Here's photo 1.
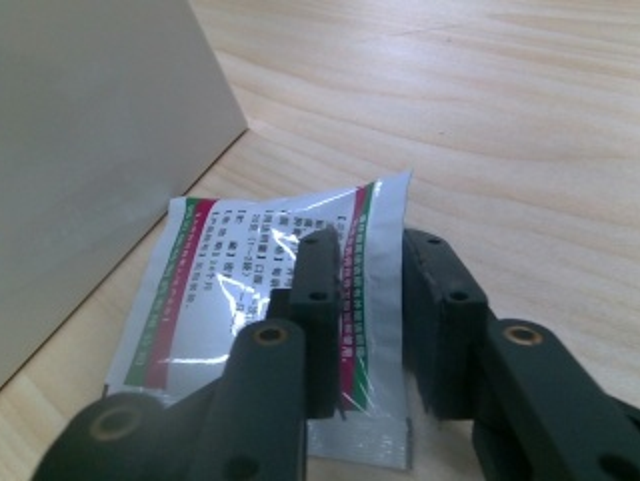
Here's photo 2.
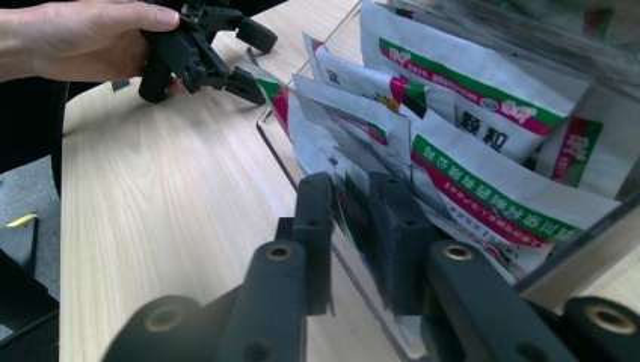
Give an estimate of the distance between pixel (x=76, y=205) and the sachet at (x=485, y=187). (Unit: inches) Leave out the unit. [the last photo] 12.1
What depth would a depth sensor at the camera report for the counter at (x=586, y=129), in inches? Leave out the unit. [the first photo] 5.1
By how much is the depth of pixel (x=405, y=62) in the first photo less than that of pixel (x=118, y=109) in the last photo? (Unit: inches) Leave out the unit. 7.8
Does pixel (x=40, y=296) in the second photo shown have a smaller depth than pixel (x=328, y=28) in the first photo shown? no
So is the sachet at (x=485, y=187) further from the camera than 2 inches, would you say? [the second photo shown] yes
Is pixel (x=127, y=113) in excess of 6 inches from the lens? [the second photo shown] yes
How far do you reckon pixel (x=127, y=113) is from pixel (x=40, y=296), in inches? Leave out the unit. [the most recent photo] 10.1
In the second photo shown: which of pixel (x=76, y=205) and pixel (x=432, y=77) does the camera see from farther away pixel (x=76, y=205)
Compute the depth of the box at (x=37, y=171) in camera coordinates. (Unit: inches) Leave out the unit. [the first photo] 4.3
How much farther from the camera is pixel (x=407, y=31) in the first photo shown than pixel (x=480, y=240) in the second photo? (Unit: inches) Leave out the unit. 3.0
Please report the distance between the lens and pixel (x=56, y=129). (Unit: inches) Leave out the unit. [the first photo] 4.3
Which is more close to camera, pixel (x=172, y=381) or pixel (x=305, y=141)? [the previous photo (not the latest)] pixel (x=172, y=381)
